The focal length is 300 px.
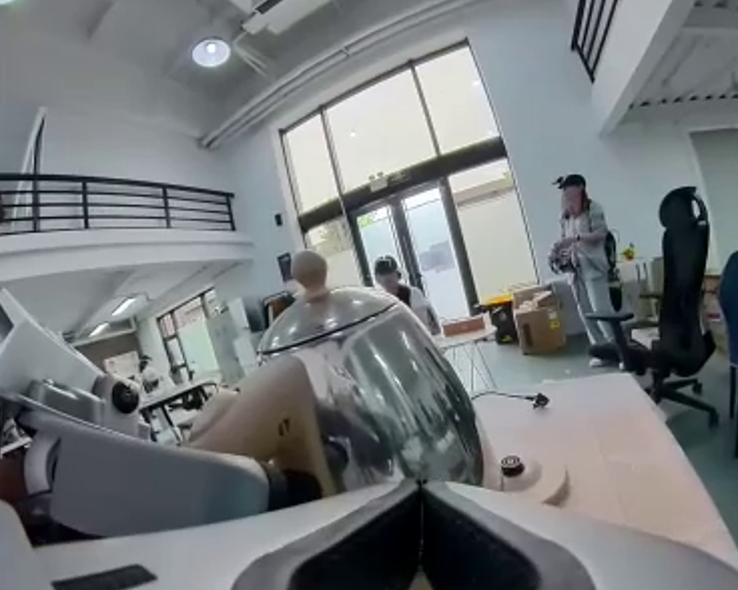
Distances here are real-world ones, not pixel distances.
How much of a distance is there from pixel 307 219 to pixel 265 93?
2.245 m

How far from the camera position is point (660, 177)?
2634 millimetres

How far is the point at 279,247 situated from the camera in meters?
5.218

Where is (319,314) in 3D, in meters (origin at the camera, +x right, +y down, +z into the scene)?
(-0.027, 0.010, 0.164)

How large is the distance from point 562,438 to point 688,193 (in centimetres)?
133.7

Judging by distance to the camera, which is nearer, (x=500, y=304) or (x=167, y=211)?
(x=500, y=304)

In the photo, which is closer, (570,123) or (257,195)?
(570,123)

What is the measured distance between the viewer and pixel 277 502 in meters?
0.088

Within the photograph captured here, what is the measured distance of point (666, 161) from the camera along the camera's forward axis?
2577 millimetres

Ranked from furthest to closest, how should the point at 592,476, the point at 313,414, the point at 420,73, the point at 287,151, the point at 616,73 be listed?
1. the point at 287,151
2. the point at 420,73
3. the point at 616,73
4. the point at 592,476
5. the point at 313,414

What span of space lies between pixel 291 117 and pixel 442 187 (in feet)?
10.113

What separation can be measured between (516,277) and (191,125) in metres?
6.121

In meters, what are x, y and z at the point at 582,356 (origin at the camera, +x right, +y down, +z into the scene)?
(2.028, 0.557, 2.406)

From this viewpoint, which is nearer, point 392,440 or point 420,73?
point 392,440

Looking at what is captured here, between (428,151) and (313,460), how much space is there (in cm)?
472.3

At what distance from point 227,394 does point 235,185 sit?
21.138 feet

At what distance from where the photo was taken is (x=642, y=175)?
9.001 feet

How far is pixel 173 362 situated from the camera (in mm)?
6480

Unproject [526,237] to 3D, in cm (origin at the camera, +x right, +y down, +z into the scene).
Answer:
(207.4, -80.8, 369.5)

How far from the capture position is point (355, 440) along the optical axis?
133 millimetres

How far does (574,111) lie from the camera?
120.73 inches

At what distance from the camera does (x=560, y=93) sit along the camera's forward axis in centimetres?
311.6

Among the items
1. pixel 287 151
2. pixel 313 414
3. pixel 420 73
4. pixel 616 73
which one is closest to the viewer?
pixel 313 414
